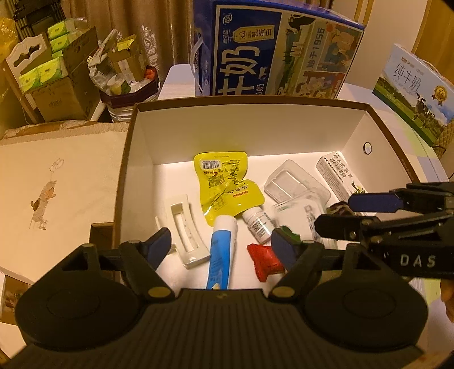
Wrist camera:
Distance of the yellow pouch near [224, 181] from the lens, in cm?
28.9 cm.
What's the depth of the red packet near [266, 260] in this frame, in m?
0.230 m.
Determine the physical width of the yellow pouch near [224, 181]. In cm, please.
7.4 cm.
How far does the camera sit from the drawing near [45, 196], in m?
0.576 m.
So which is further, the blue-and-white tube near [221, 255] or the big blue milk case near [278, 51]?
The big blue milk case.
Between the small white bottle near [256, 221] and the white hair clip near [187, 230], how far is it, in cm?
8.8 cm.
